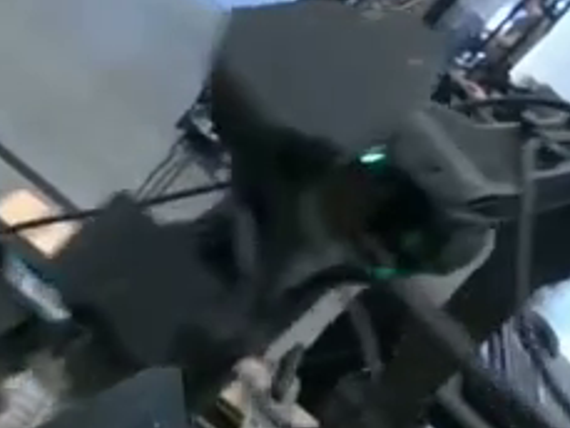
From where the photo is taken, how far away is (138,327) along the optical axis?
27.2 centimetres

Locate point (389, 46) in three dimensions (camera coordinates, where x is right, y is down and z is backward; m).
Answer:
(0.035, -0.055, -0.265)

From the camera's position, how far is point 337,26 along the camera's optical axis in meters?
0.264

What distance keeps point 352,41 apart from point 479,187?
110mm

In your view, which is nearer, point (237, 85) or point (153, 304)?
point (237, 85)

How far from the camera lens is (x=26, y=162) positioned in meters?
2.550

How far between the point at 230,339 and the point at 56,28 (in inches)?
135.20

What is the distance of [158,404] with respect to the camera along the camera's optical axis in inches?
3.75

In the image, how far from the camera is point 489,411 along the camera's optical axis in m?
1.032

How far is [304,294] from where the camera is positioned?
1.007ft

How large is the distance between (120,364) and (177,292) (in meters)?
0.031

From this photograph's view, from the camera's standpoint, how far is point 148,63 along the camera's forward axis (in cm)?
392.2

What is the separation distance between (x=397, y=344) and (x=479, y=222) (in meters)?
0.402

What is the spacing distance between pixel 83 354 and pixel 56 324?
0.014m

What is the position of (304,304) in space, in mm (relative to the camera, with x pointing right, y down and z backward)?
(8, 35, -310)

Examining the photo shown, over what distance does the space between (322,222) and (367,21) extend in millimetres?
70

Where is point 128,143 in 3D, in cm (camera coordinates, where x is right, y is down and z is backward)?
(-59.3, -26.8, -314.3)

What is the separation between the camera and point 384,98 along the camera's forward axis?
0.822ft

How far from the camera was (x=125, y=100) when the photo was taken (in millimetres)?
3408
